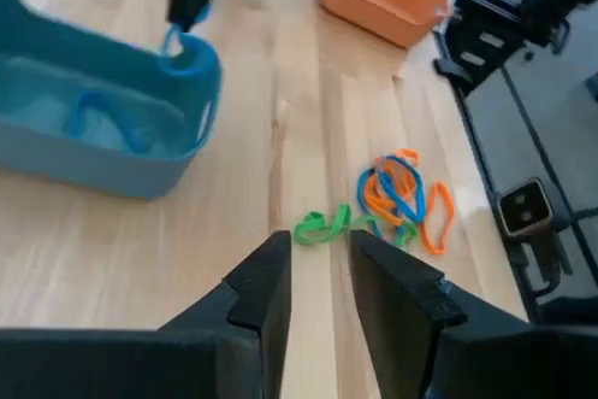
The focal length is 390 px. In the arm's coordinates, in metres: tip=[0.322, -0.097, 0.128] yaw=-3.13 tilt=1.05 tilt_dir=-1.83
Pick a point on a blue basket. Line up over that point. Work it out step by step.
Blue basket: pixel (41, 99)
Spot straight below the gripper: (198, 359)
Gap right in the picture: about -0.123 m
Gap up in the picture: about 0.143 m
Picture right, in the arm's axes = (cos(yaw), sin(yaw)) = (cos(-3.13), sin(-3.13)) = (-1.000, -0.012)
Picture up, in the arm's axes = (-sin(yaw), cos(yaw)) = (0.012, -1.000)
Move = gap right * picture right + gap up * picture up = -0.123 * (-1.000, -0.012) + 0.143 * (0.012, -1.000) = (0.125, -0.142) m
New position = tip + move = (0.322, -0.097) + (0.125, -0.142) = (0.447, -0.239) m
Distance to move = sqrt(0.125^2 + (-0.142)^2) = 0.189 m
Lined up before moving (within 0.02 m)? 0.189 >= 0.02, so no
